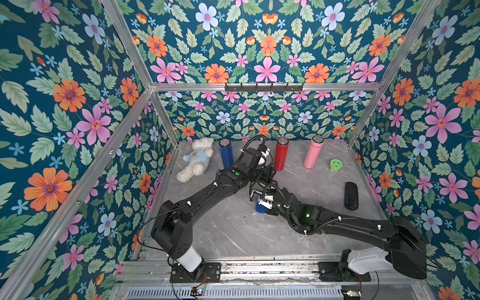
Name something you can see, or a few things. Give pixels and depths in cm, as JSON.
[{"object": "green round lid container", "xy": [335, 165], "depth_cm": 104.5}, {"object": "black hook rail", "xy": [241, 88], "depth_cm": 93.6}, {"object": "pink thermos", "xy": [317, 141], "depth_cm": 93.3}]
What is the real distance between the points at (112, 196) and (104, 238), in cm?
15.7
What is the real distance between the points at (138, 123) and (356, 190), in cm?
115.7
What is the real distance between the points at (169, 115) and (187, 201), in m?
0.813
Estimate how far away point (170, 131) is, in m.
1.166
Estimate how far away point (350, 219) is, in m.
0.506
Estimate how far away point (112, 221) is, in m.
0.742
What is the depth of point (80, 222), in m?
0.600
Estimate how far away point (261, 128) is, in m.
1.178
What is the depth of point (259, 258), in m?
0.811
